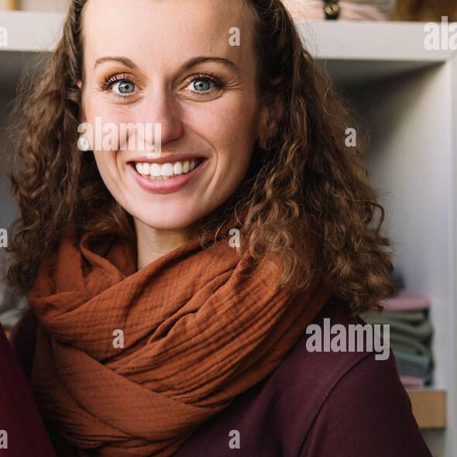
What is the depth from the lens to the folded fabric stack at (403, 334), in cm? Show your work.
Edges: (383, 301), (432, 383)
Physical size across the view ≈ 9.7 cm
Size in the image = √((432 - 383)² + (383 - 301)²) = 96 px
Focal length ≈ 830 px
Distance from the camera = focal length · physical size / size in the image = 830 · 9.7 / 96 = 83.9 cm
